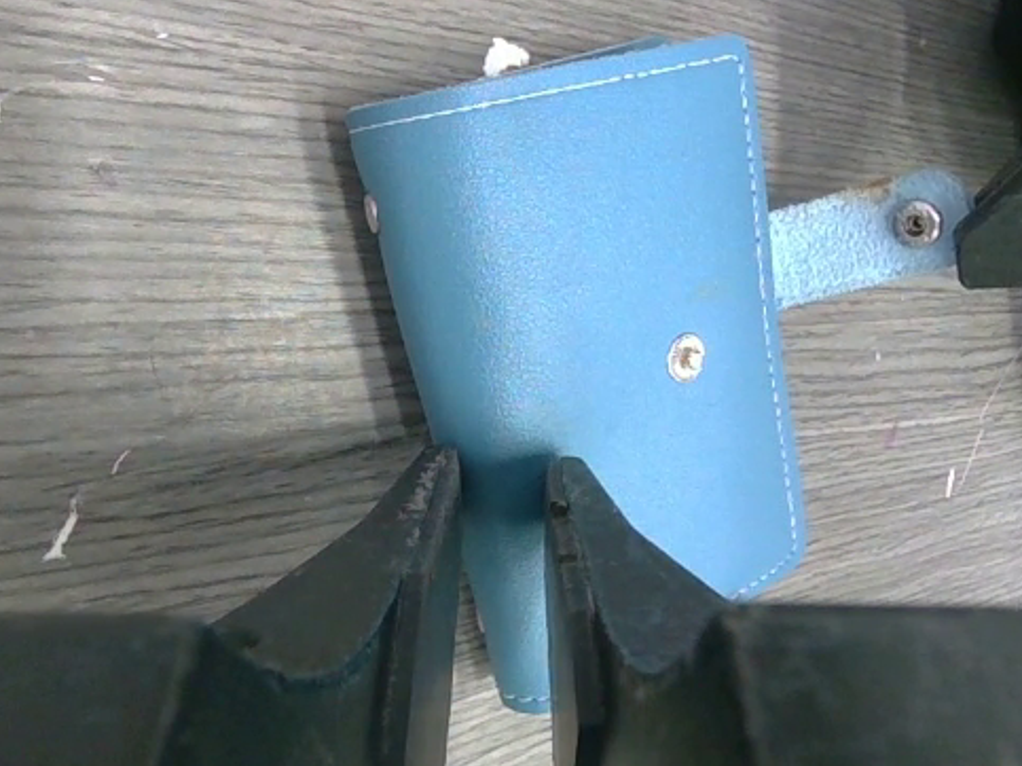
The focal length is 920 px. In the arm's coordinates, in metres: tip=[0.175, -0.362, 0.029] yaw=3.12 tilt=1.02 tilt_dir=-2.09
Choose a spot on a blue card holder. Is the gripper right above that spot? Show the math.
Blue card holder: at (566, 185)
Going straight down, the gripper lands at: (496, 481)
Gap right in the image ≈ 0.003 m
Gap up in the image ≈ 0.047 m
Image right, in the arm's axes = (cos(yaw), sin(yaw)) = (cos(3.12), sin(3.12)) = (-1.000, 0.022)
Image up, in the arm's axes = (-sin(yaw), cos(yaw)) = (-0.022, -1.000)
Move = gap right × image right + gap up × image up = 0.003 × (-1.000, 0.022) + 0.047 × (-0.022, -1.000) = (-0.004, -0.047) m
New position = tip + move = (0.175, -0.362) + (-0.004, -0.047) = (0.171, -0.409) m
Distance to move = √((-0.004)² + (-0.047)²) = 0.047 m
Lined up (within 0.02 m)? 0.047 ≥ 0.02, so no
